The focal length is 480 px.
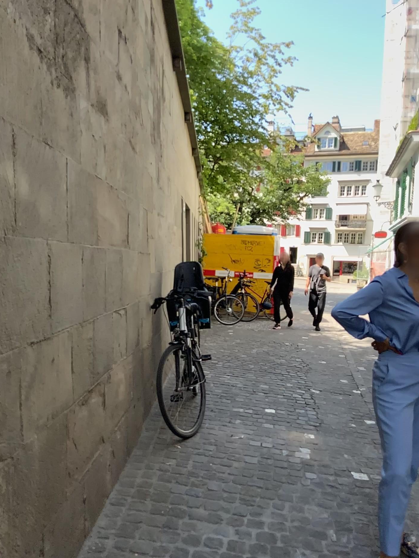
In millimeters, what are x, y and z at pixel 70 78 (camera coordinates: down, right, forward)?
(-854, -587, 2032)

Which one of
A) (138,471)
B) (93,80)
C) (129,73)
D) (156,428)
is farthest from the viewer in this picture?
(156,428)

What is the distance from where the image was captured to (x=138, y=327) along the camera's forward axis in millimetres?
3623

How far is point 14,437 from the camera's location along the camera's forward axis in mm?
1498

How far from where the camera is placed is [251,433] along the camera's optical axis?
147 inches

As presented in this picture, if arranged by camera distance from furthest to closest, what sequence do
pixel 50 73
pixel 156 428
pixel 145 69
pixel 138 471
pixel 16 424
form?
pixel 145 69 > pixel 156 428 > pixel 138 471 > pixel 50 73 > pixel 16 424

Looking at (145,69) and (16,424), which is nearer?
(16,424)

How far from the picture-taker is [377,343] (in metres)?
2.22

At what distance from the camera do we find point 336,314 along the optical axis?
6.88ft

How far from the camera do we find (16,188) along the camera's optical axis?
151 cm

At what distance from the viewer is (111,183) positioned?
106 inches

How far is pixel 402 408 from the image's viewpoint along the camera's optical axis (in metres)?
2.11

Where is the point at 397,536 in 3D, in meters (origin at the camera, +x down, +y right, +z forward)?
(1.14, 0.83, 2.11)

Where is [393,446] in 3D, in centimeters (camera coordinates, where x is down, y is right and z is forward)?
(73, 80, 207)

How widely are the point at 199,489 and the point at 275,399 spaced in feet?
6.96

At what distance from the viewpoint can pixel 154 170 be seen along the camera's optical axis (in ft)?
14.7

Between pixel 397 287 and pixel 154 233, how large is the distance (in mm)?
2710

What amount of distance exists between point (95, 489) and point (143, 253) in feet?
6.12

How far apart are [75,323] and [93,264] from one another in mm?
383

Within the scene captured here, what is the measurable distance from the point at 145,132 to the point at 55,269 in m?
2.42

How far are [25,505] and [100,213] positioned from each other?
55.2 inches

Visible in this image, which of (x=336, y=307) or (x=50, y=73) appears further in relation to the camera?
(x=336, y=307)

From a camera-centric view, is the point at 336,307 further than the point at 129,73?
No
